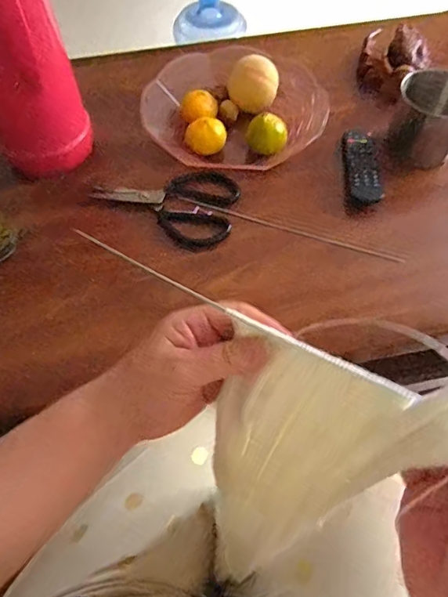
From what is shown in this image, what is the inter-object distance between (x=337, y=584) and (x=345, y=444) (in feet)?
0.644

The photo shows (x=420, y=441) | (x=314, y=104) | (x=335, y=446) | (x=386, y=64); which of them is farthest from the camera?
(x=386, y=64)

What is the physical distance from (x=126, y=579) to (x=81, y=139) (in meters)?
0.547

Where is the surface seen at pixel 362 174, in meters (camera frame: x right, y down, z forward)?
(0.194, -0.174, 0.661)

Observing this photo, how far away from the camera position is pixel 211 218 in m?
0.640

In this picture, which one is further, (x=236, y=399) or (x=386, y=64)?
(x=386, y=64)

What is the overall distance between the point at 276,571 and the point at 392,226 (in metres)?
0.434

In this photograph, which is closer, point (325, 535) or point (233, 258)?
point (325, 535)

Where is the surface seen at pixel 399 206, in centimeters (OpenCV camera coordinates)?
(23.8, -12.5, 64.2)

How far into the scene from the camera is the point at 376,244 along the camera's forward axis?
61.3cm

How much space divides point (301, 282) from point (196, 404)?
294 millimetres

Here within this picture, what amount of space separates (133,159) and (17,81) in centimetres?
19.7

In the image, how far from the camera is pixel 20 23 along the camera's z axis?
0.494 meters

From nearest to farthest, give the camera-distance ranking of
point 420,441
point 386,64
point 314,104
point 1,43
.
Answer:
point 420,441
point 1,43
point 314,104
point 386,64

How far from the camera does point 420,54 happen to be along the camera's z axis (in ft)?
2.480

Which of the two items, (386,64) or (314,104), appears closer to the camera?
(314,104)

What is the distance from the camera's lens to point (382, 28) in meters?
0.842

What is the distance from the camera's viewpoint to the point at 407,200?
0.651m

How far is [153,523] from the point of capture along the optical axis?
454 mm

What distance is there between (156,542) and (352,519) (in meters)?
0.184

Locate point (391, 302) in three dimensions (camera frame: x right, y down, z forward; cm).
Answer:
(20.4, 0.4, 57.5)

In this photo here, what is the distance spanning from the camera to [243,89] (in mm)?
702

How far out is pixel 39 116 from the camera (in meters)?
0.576
